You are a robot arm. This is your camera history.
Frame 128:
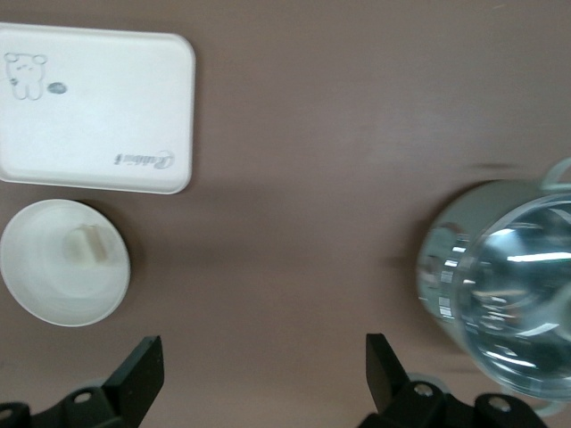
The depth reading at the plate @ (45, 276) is 0.531 m.
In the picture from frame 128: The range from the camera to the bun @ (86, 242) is 0.520 m.
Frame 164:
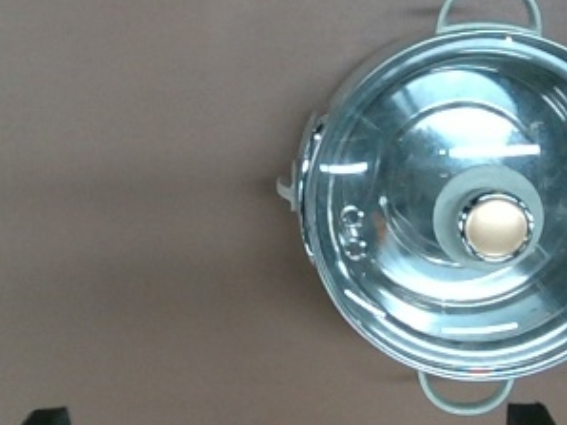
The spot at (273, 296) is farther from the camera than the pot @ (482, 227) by 0.213 m.
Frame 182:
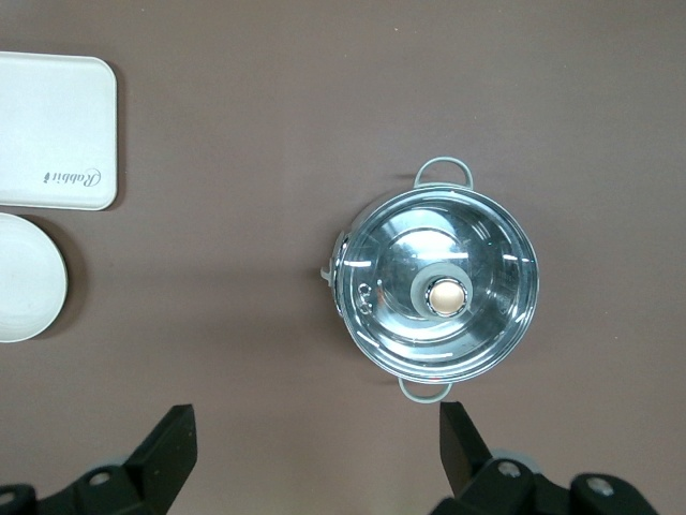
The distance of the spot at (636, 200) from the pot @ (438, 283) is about 0.382 m.
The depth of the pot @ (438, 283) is 0.450 m.
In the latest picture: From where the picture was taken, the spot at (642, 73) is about 0.587 m away.
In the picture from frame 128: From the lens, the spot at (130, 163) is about 0.503 m away.
